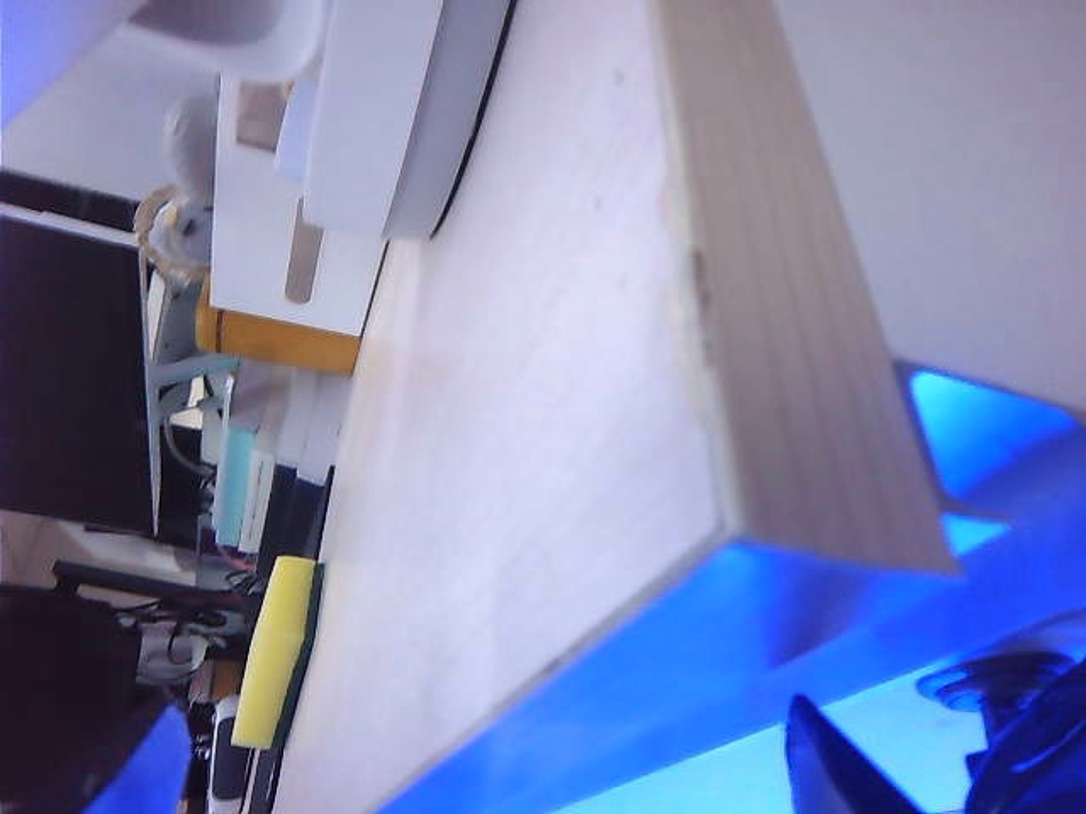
longest side of the yellow block near (280, 626) = 4.8 inches
camera depth of the yellow block near (280, 626) = 18.1 inches
the yellow block near (280, 626) grip opening = 1.1 inches
